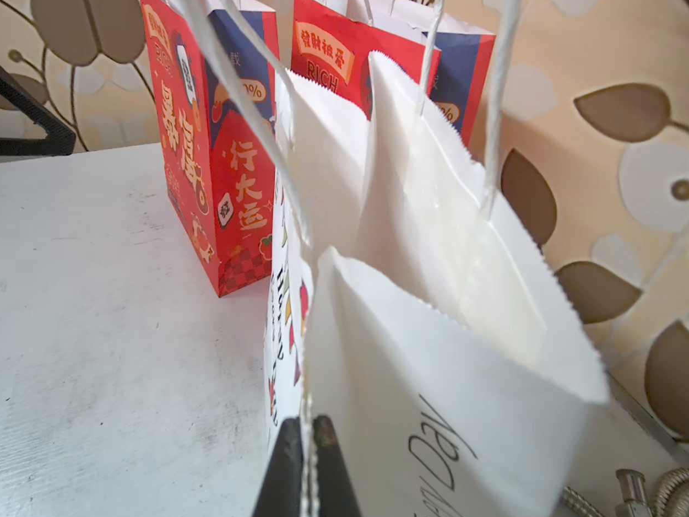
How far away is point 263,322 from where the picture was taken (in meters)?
0.397

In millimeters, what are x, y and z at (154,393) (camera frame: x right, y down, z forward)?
(-176, 114, 332)

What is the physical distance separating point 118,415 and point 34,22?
1.798 feet

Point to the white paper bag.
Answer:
(426, 307)

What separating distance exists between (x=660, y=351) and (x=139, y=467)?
47.5 centimetres

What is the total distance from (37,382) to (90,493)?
0.117 meters

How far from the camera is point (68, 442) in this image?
29.5 cm

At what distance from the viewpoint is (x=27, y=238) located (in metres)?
0.431

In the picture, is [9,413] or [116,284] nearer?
[9,413]

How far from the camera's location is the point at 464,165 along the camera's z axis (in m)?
0.125

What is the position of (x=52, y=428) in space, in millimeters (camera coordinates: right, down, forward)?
(-250, 134, 299)

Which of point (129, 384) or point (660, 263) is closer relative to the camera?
point (129, 384)

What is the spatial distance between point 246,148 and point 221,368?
199mm

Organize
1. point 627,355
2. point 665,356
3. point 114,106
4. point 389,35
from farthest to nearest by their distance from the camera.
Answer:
point 114,106, point 627,355, point 665,356, point 389,35

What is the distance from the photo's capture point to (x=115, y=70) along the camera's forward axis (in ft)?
1.850

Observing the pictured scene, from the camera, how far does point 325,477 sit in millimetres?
80

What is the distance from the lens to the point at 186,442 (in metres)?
0.309

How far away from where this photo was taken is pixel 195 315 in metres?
0.392
